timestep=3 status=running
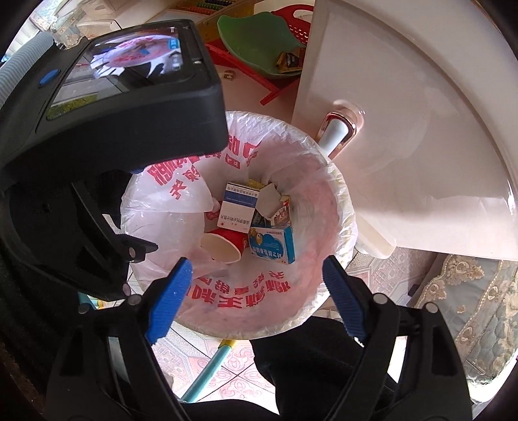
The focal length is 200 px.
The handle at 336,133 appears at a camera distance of 15.3cm.
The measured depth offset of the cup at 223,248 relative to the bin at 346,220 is 14.8cm.
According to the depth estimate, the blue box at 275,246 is 32.4cm from the camera.
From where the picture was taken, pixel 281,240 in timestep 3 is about 31.0cm away.
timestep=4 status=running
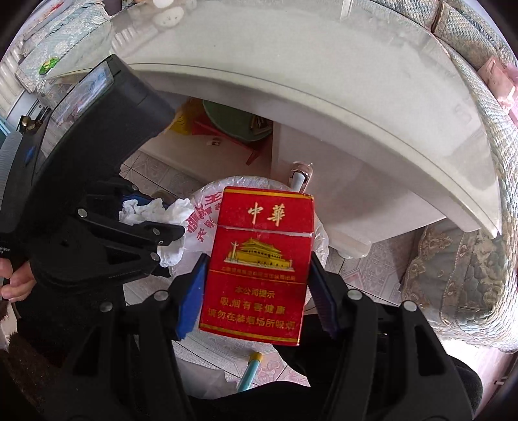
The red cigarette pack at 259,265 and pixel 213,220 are 28.6cm apart.
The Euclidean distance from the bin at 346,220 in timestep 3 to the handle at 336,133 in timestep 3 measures 8.3cm.
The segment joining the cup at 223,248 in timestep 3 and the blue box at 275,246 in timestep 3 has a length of 8.8cm.
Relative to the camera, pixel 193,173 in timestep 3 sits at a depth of 24.7cm.
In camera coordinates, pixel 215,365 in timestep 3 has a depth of 30.9cm.
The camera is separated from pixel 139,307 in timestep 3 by 6.5cm.
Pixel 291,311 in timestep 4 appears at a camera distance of 9.2cm.
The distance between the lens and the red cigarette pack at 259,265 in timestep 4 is 10.2cm.
